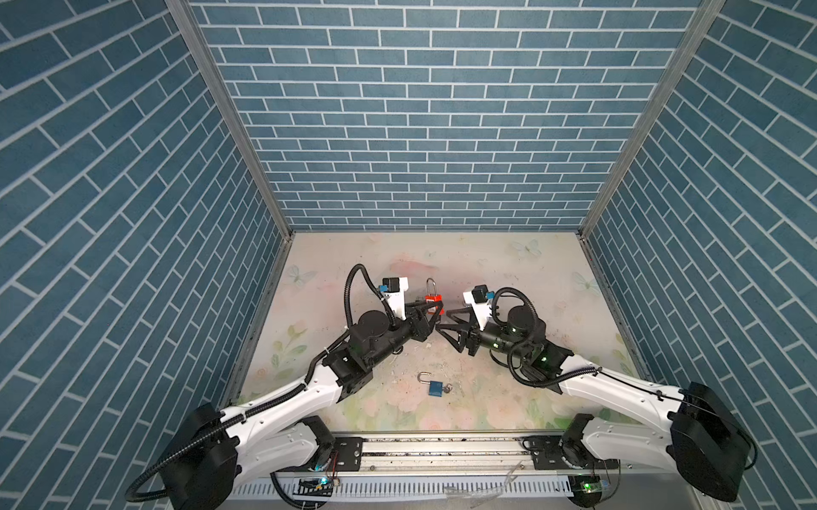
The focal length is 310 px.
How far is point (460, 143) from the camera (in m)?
0.982
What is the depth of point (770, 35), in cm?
61.0
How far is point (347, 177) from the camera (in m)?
1.083
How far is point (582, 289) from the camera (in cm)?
107.5
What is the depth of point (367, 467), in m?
0.741
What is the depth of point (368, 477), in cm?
72.6
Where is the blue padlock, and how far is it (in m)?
(435, 388), 0.842 m
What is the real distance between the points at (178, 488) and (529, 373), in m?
0.570
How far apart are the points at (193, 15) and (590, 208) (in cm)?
131.9
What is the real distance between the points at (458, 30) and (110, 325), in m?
0.946
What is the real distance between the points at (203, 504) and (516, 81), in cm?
105.9
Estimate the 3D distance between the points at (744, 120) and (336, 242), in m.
1.176
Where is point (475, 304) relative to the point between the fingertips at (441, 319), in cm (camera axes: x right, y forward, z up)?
6.8, -7.5, 4.8
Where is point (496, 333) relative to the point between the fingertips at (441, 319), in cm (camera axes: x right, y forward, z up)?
11.5, -7.1, -1.6
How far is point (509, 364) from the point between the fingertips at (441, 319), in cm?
18.4
